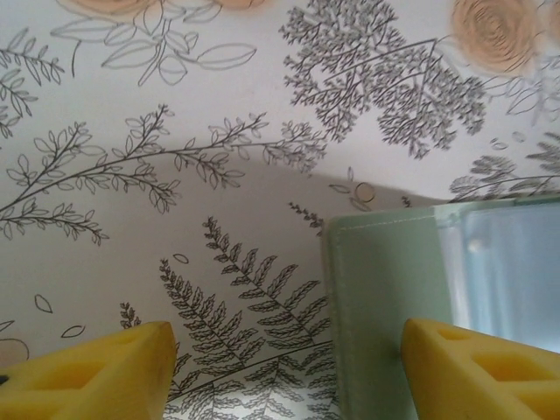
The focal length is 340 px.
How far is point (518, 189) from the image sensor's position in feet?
0.450

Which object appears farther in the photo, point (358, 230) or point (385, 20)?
point (385, 20)

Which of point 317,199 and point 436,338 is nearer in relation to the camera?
point 436,338

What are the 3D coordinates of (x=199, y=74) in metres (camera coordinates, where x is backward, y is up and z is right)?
(-0.115, 0.046, -0.028)

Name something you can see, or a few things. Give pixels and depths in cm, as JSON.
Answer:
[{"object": "card holder", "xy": [381, 306], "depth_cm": 10.2}, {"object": "bare table", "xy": [131, 262], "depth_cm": 10.9}]

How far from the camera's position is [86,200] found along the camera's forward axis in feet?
0.350

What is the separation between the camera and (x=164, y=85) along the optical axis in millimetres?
113

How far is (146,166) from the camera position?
0.363ft

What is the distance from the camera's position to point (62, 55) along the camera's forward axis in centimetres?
10.7

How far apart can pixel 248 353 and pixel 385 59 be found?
0.118 m

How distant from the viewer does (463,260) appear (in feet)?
0.428

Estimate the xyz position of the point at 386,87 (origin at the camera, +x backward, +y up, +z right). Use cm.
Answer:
(-12.8, 4.7, 3.9)

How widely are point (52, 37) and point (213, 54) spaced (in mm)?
50

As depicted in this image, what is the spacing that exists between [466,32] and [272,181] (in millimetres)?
100

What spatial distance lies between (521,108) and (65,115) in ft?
0.561

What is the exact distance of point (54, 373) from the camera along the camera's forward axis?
62 mm

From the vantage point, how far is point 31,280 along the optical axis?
4.05 inches

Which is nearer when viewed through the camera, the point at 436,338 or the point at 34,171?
the point at 436,338
